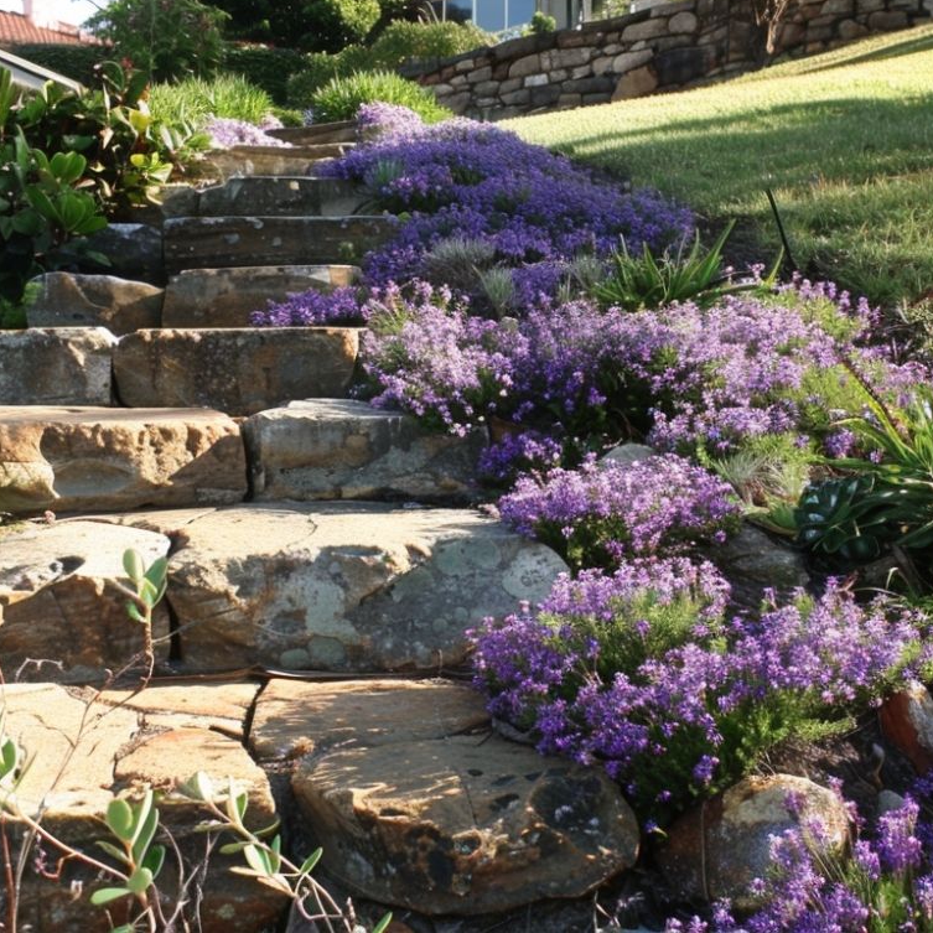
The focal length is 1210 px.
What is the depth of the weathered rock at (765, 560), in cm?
311.7
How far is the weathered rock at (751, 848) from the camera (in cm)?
224.8
